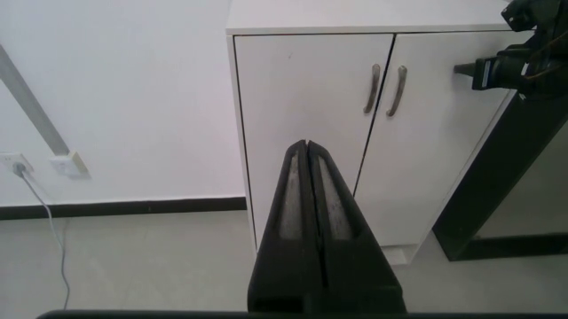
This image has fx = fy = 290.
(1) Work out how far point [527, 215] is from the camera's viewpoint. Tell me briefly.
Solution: Approximately 0.838 meters.
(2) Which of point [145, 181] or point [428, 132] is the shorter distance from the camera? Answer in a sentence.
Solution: Point [428, 132] is the nearer one.
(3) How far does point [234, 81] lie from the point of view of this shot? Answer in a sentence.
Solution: It's about 0.445 meters away.
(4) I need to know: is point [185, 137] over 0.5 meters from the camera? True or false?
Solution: True
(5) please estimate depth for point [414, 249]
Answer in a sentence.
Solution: The depth is 0.881 meters.
